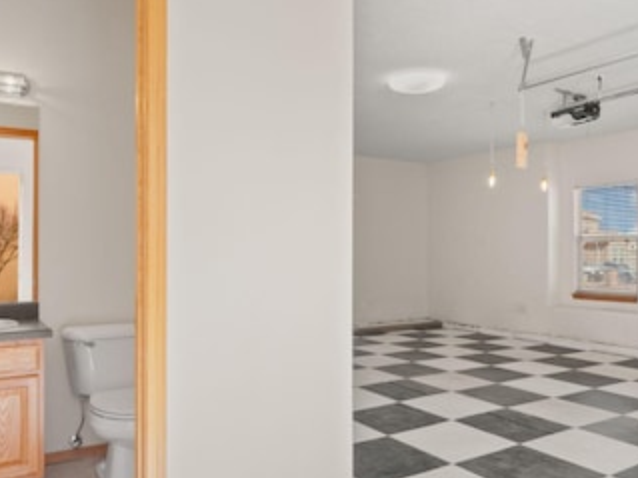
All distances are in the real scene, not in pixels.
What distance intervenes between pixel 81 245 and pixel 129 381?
81cm

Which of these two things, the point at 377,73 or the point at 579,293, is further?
the point at 579,293

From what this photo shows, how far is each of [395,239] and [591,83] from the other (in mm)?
3917

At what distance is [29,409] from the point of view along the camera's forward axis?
8.42ft

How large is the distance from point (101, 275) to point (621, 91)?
167 inches

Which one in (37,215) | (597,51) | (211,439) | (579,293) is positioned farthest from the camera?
(579,293)

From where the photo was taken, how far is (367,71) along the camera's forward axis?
4.32 metres

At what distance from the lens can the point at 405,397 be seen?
427cm

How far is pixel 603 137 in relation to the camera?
248 inches

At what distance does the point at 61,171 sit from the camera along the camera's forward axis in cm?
310

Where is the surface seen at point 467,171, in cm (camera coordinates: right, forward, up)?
(203, 768, 92)

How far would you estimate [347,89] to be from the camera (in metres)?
2.00

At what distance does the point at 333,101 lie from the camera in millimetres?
1974

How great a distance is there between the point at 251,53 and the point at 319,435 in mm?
1291

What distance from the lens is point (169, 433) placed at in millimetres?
1644

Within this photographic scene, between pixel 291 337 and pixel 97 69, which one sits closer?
pixel 291 337

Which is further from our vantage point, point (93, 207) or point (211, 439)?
point (93, 207)

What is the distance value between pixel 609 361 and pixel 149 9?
18.2ft

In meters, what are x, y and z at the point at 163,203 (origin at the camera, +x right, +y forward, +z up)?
(-0.45, 1.65, 0.10)

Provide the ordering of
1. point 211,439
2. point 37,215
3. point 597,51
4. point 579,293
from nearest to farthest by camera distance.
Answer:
point 211,439 < point 37,215 < point 597,51 < point 579,293

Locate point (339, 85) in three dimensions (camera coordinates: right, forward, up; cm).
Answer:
(7, 199, 54)

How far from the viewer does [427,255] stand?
8.30 meters

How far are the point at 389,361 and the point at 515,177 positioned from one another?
9.88ft
